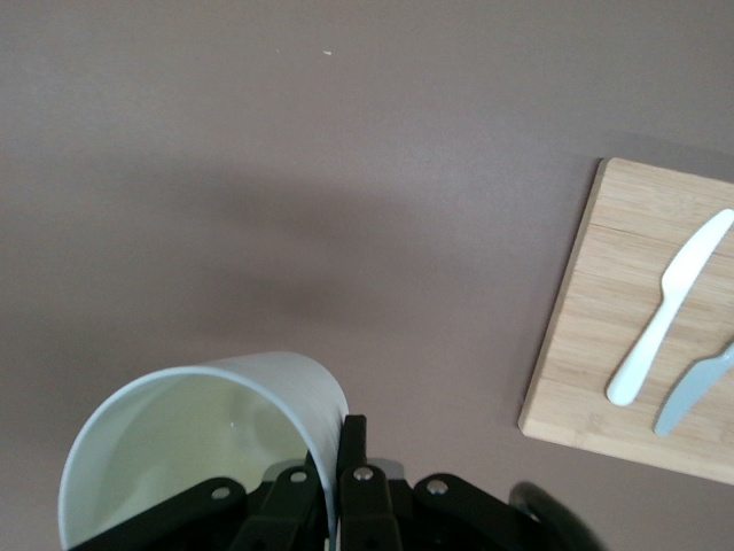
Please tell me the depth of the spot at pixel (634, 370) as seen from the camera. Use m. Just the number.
0.356
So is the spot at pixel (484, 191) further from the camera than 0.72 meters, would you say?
no
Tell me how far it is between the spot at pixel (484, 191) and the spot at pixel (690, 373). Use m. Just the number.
0.223
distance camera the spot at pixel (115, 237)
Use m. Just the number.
0.379
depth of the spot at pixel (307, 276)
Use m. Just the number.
0.375
